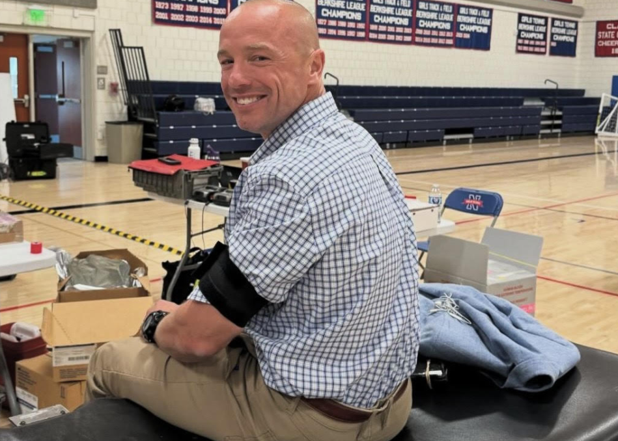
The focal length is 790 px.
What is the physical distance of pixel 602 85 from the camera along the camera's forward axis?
22.3 meters

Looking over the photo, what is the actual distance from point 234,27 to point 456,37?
17720 millimetres

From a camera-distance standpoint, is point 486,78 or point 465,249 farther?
point 486,78

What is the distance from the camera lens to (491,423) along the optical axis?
203 cm

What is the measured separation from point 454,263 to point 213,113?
970 cm

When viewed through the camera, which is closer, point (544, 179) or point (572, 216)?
point (572, 216)

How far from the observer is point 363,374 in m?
1.74

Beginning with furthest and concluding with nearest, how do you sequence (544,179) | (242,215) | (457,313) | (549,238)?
(544,179)
(549,238)
(457,313)
(242,215)

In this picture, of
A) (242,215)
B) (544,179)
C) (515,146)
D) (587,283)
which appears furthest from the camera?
(515,146)

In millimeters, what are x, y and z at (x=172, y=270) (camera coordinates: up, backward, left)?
(-296, -4644, 809)

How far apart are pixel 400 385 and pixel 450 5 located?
17.6 metres

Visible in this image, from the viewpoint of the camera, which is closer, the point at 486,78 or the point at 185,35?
the point at 185,35

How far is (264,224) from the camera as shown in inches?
63.1

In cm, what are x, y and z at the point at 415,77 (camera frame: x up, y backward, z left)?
(324, -1801, -241)

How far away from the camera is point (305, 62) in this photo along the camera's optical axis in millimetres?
1850

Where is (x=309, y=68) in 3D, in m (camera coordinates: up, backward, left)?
(0.36, -1.86, 0.00)

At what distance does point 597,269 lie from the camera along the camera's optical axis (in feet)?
20.8

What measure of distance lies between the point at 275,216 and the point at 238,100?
404 mm

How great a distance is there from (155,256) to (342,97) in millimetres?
10071

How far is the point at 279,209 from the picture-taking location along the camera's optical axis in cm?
160

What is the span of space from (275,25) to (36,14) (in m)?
11.1

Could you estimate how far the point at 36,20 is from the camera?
1176 cm

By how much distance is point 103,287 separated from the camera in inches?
138
